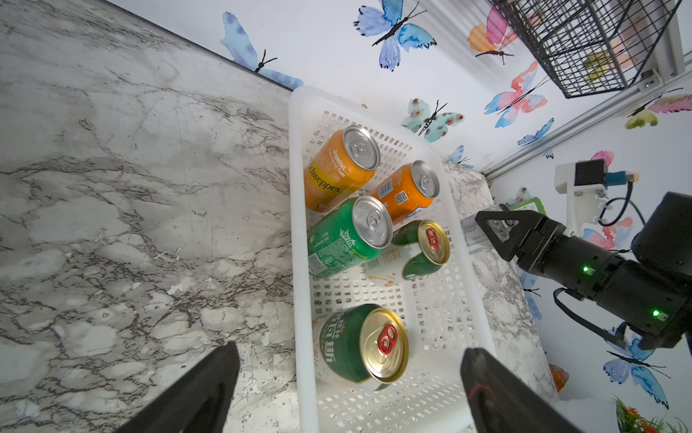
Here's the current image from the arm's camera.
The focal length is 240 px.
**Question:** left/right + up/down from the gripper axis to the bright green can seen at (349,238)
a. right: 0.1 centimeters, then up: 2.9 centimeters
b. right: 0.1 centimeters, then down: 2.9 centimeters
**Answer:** b

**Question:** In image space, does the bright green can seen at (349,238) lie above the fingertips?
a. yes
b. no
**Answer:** a

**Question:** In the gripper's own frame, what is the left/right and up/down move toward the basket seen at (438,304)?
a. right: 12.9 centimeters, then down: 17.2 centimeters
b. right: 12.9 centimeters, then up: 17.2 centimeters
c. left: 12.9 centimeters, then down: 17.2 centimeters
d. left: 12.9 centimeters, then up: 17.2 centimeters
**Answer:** a

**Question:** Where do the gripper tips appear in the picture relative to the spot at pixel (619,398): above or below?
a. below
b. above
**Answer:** b

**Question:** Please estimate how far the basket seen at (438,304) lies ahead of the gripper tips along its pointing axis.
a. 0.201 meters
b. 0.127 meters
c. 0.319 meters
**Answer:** a

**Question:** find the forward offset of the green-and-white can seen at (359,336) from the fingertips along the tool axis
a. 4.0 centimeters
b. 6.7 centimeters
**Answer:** b

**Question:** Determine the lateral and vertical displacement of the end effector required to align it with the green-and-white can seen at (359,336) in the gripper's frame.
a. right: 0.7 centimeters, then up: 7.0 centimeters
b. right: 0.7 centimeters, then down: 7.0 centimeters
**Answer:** b

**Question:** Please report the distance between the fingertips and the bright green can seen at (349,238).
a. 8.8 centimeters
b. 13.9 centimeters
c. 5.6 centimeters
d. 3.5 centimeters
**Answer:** b

